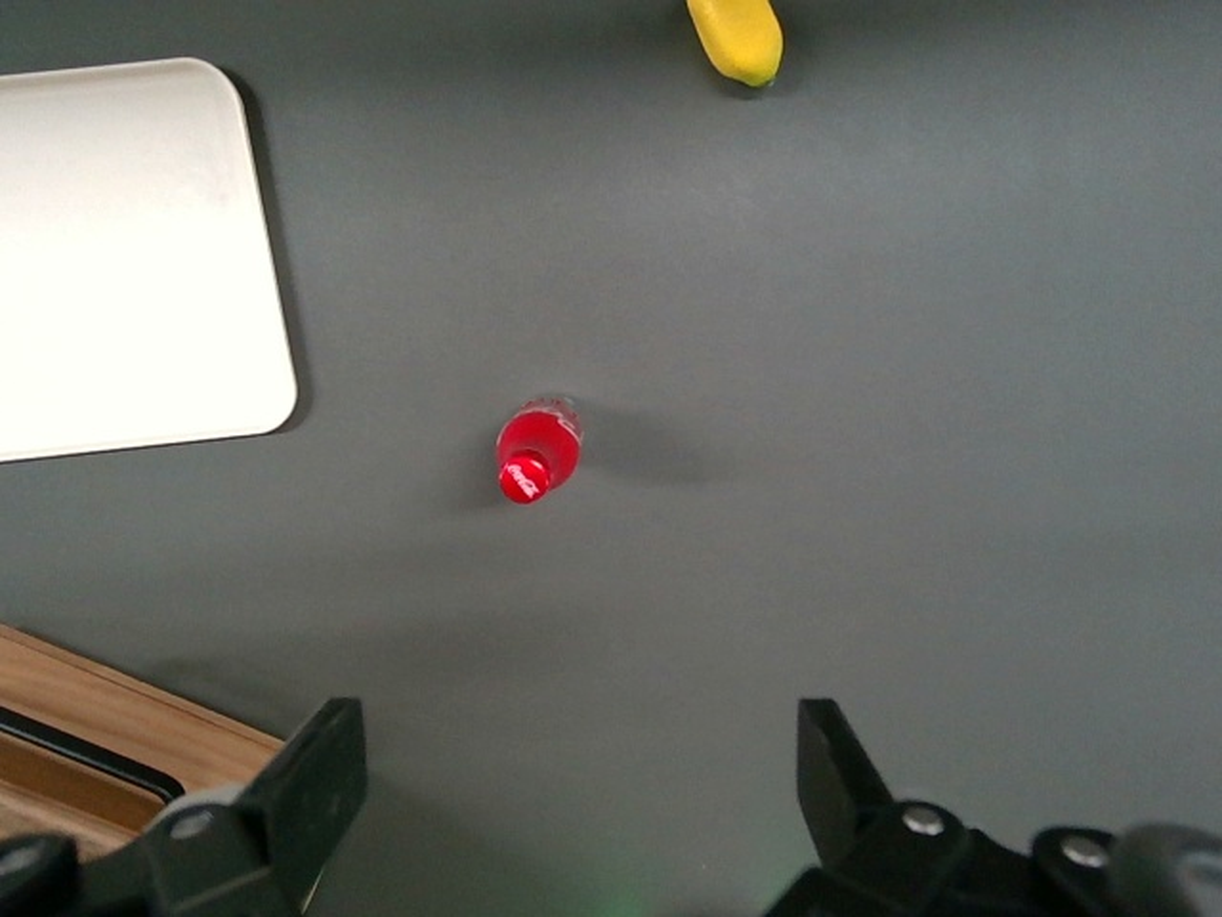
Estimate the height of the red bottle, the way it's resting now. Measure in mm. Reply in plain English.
In this pose, the height of the red bottle is 174 millimeters.
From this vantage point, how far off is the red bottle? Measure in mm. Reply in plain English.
Along the camera's viewing axis, the red bottle is 440 millimeters out.
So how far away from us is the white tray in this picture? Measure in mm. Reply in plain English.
The distance from the camera to the white tray is 553 millimeters.
